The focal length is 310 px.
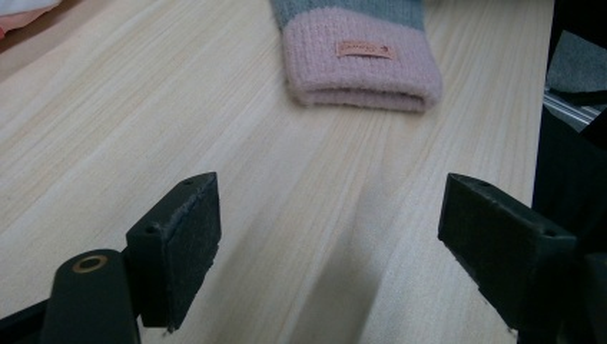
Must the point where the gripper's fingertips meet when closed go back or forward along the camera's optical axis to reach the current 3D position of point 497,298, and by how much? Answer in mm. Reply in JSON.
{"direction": "back", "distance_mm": 38}

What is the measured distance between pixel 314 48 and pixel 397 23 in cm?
6.4

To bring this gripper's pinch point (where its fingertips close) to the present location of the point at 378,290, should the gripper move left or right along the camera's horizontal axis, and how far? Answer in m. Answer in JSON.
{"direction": "right", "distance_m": 0.020}

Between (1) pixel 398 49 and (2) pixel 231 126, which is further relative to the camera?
(1) pixel 398 49

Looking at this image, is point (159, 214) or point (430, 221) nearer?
point (159, 214)

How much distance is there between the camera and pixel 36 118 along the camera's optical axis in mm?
133

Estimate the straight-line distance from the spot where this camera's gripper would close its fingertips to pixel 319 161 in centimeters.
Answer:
3.4

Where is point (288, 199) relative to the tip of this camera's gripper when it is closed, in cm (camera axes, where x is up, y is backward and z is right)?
(-0.4, -2.1, -1.6)

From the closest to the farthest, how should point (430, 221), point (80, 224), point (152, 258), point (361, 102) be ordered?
point (152, 258) → point (80, 224) → point (430, 221) → point (361, 102)

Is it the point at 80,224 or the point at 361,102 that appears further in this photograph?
the point at 361,102

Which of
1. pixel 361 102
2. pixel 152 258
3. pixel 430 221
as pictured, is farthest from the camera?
pixel 361 102

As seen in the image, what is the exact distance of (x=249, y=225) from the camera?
0.126 m

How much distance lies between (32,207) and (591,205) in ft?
1.216

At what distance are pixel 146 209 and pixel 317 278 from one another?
0.072 metres

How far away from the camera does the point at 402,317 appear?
12.0 centimetres

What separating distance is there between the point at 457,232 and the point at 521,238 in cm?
2.3

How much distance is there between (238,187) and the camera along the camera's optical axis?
5.25 inches

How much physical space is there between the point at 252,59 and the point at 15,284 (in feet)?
0.449

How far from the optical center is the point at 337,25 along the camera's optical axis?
0.559ft

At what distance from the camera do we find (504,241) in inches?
2.87

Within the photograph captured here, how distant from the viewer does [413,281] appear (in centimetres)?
12.6

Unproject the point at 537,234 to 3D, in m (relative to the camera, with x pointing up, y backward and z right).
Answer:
(-0.013, -0.064, 0.049)

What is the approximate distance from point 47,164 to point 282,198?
0.316 ft

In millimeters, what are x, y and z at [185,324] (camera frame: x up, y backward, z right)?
(-53, -107, -41)

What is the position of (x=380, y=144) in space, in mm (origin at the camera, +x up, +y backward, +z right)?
(14, -155, 38)

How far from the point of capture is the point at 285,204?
0.436 ft

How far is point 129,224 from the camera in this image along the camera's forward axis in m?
0.119
